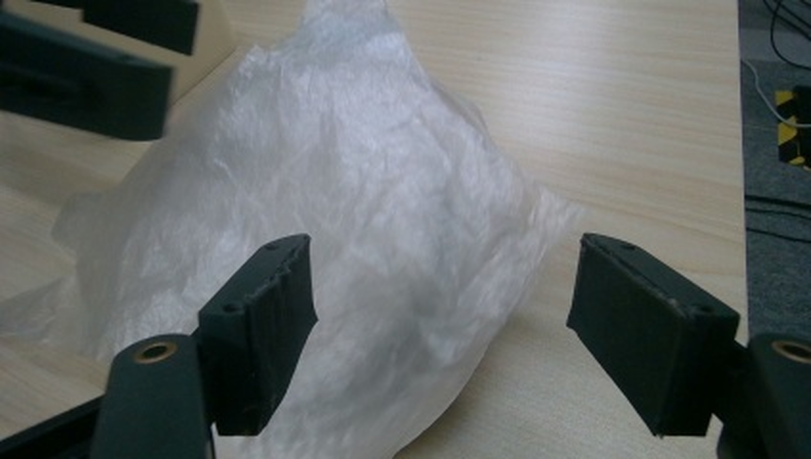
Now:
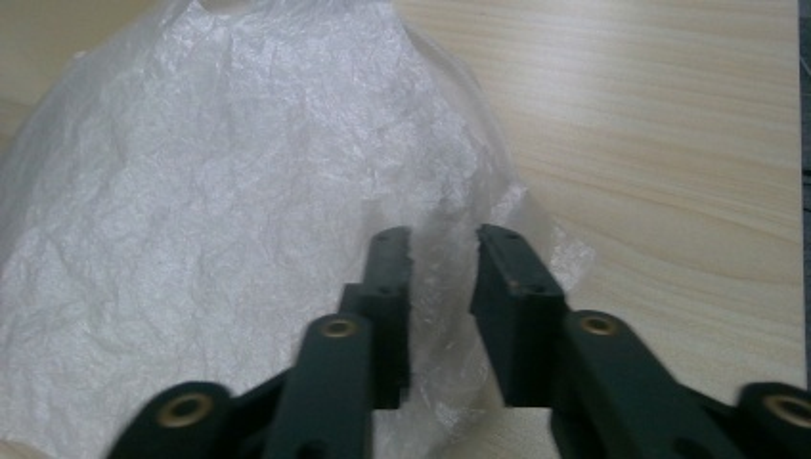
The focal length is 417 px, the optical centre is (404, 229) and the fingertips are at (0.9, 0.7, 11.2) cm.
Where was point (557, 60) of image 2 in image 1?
[544, 98]
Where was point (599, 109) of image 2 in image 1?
[580, 139]
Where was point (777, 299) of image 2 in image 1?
[726, 286]
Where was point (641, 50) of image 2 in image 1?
[613, 90]
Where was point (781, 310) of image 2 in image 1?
[729, 295]
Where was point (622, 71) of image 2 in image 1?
[598, 107]
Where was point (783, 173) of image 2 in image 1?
[729, 189]
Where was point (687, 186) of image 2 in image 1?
[653, 200]
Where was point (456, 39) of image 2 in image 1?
[457, 80]
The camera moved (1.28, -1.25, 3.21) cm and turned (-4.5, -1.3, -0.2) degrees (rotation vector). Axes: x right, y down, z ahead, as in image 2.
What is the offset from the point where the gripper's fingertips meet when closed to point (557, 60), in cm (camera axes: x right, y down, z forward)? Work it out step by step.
In image 1: (544, 98)
Lens distortion: small
Without the rotation = (544, 98) rotated by (4.5, 1.3, 0.2) degrees = (559, 60)
Shift in x = 559 - 557 = 2 px, too small to triangulate
Depth ≈ 22.1 cm
Right of the camera = (x - centre x) * depth / focal length = (557 - 404) * 22.1 / 417 = 8.1 cm
Down from the camera = (y - centre y) * depth / focal length = (60 - 229) * 22.1 / 417 = -9.0 cm
From the fingertips = (right, down, depth) - fingertips = (8.1, -9.0, 22.1) - (0.9, 0.7, 11.2) = (7.2, -9.7, 10.9) cm
Between the fingers? no
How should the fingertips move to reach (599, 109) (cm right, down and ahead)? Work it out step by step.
In image 1: (580, 139)
Lens distortion: small
Without the rotation = (580, 139) rotated by (4.5, 1.3, 0.2) degrees = (595, 104)
Shift in y = 104 - 109 = -5 px, too small to triangulate
Depth ≈ 19.8 cm
Right of the camera = (x - centre x) * depth / focal length = (599 - 404) * 19.8 / 417 = 9.3 cm
Down from the camera = (y - centre y) * depth / focal length = (109 - 229) * 19.8 / 417 = -5.7 cm
From the fingertips = (right, down, depth) - fingertips = (9.3, -5.7, 19.8) - (0.9, 0.7, 11.2) = (8.4, -6.4, 8.6) cm
Between the fingers? no
